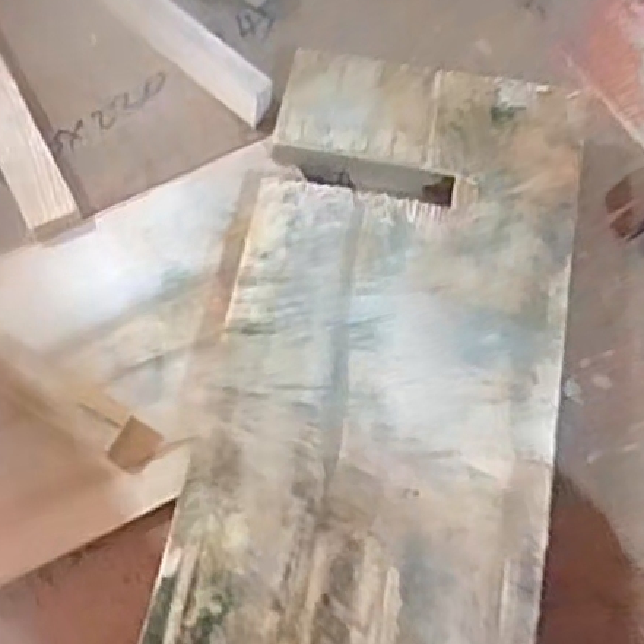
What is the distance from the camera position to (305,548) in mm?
467

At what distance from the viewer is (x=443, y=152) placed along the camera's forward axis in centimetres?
59.8

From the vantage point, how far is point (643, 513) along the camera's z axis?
54.9 cm

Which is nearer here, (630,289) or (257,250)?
(257,250)

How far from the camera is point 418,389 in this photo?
51.8 cm

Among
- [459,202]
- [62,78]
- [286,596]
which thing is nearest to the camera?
[286,596]

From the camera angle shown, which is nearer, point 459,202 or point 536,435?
point 536,435

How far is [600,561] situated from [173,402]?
279 mm

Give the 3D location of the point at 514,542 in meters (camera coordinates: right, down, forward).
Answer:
(0.103, 0.121, 0.474)

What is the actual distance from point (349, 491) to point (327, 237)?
0.17 meters

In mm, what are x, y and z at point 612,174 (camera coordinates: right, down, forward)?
(201, -100, 654)

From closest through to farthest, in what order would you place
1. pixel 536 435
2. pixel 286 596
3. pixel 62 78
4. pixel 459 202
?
1. pixel 286 596
2. pixel 536 435
3. pixel 459 202
4. pixel 62 78

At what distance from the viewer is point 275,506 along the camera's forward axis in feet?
1.57

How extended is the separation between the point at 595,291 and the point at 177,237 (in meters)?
0.28

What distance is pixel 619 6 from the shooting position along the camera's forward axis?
2.370ft

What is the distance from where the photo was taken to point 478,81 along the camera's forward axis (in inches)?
24.75

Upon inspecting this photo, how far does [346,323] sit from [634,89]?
0.31 m

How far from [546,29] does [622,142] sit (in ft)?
0.37

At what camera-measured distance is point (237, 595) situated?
0.46 meters

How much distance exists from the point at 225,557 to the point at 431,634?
0.381ft

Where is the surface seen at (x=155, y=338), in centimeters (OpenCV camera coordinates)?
(-10.8, 1.1, 54.9)

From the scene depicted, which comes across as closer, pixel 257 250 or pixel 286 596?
pixel 286 596

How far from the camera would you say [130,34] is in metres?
0.65
